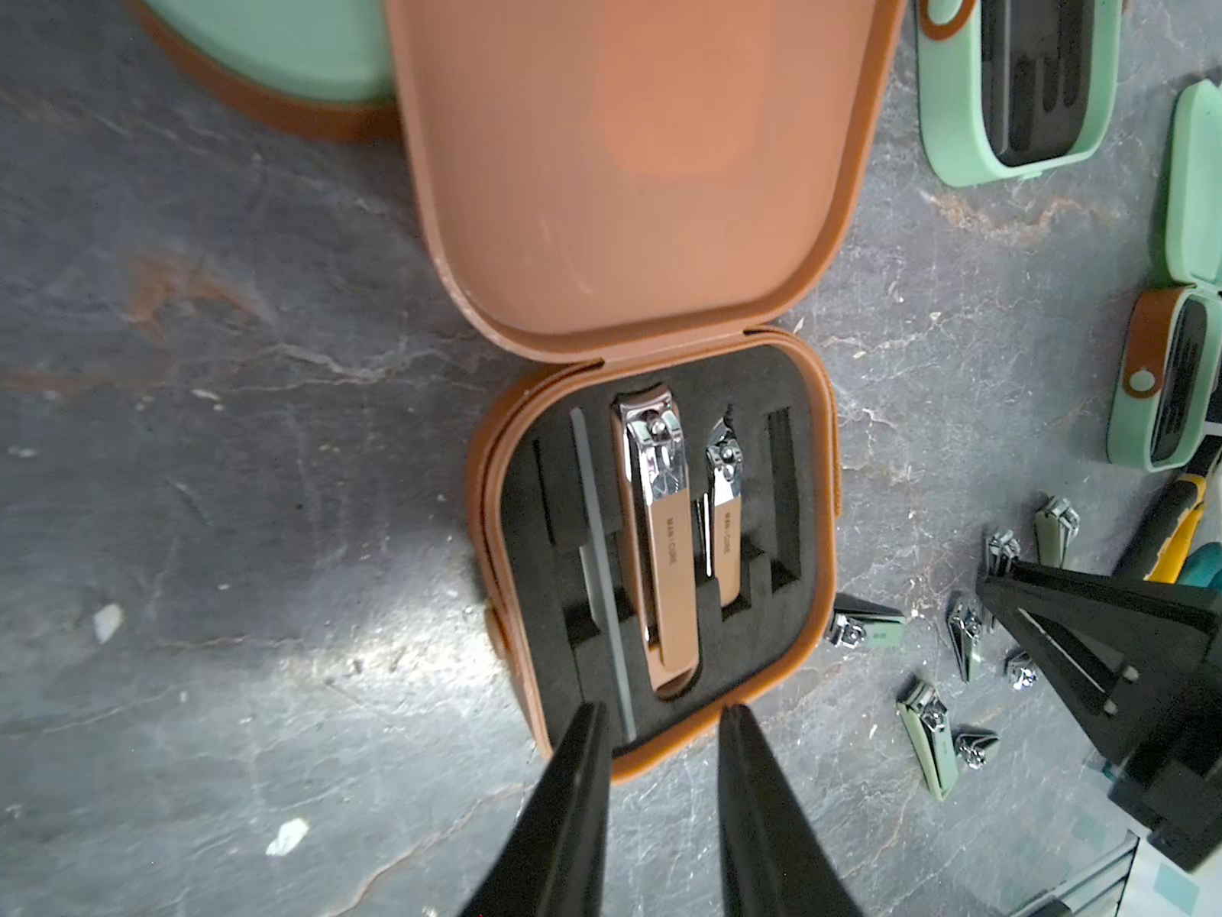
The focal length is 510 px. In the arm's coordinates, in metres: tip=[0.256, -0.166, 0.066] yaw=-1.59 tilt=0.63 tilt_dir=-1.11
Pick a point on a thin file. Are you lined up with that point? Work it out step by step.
Thin file: at (601, 556)
Going straight down, the gripper lands at: (570, 630)
Error right in the image ≈ 0.009 m
Error up in the image ≈ 0.017 m
Image right, in the arm's axes = (cos(yaw), sin(yaw)) = (cos(-1.59), sin(-1.59)) = (-0.019, -1.000)
Image up, in the arm's axes = (-sin(yaw), cos(yaw)) = (1.000, -0.019)
Move = error right · image right + error up · image up = 0.009 · (-0.019, -1.000) + 0.017 · (1.000, -0.019) = (0.017, -0.009) m
Target = tip + move = (0.256, -0.166) + (0.017, -0.009) = (0.273, -0.175) m
Distance to move = √(0.017² + (-0.009)²) = 0.019 m
Lined up (within 0.02 m)? 0.019 < 0.02, so yes
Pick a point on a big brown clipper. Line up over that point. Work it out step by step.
Big brown clipper: at (662, 516)
Going straight down, the gripper lands at: (570, 630)
Error right in the image ≈ 0.025 m
Error up in the image ≈ 0.025 m
Image right, in the arm's axes = (cos(yaw), sin(yaw)) = (cos(-1.59), sin(-1.59)) = (-0.019, -1.000)
Image up, in the arm's axes = (-sin(yaw), cos(yaw)) = (1.000, -0.019)
Move = error right · image right + error up · image up = 0.025 · (-0.019, -1.000) + 0.025 · (1.000, -0.019) = (0.025, -0.025) m
Target = tip + move = (0.256, -0.166) + (0.025, -0.025) = (0.281, -0.191) m
Distance to move = √(0.025² + (-0.025)²) = 0.035 m
Already lined up (within 0.02 m)? 0.035 ≥ 0.02, so no
